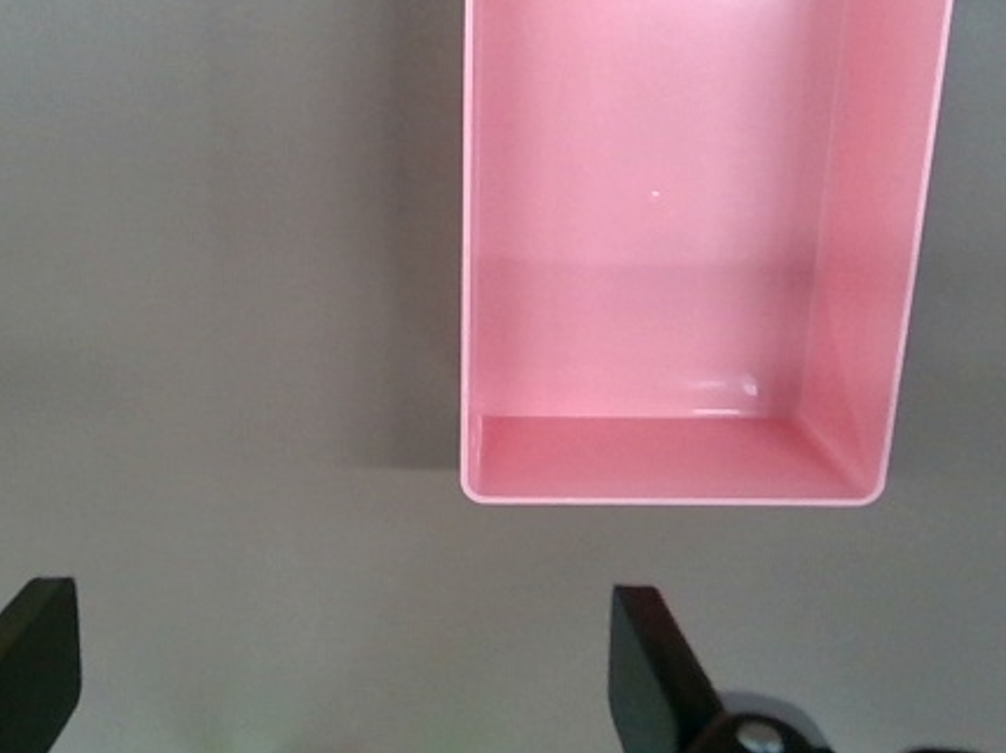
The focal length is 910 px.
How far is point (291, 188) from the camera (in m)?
0.577
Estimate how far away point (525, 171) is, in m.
0.569
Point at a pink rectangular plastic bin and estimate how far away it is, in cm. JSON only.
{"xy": [700, 87], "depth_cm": 55.2}
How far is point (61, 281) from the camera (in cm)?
59.8
